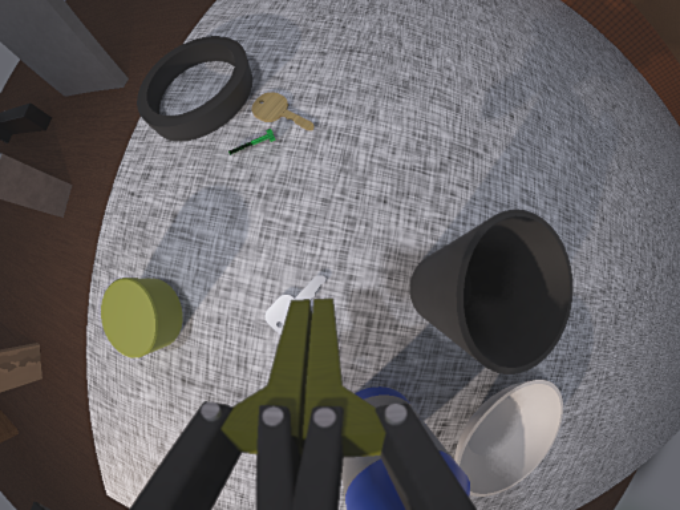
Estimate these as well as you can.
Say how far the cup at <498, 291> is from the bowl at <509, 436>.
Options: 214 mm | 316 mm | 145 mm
145 mm
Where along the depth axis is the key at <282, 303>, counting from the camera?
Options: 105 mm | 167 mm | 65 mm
167 mm
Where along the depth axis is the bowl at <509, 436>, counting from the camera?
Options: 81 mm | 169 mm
169 mm
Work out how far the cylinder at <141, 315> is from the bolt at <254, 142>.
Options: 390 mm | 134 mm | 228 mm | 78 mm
134 mm
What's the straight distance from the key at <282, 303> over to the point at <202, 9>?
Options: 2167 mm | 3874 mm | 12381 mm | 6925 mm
2167 mm
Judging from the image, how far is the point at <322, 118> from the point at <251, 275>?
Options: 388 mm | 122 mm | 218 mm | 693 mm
122 mm
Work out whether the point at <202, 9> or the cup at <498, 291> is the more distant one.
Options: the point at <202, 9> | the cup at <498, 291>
the point at <202, 9>
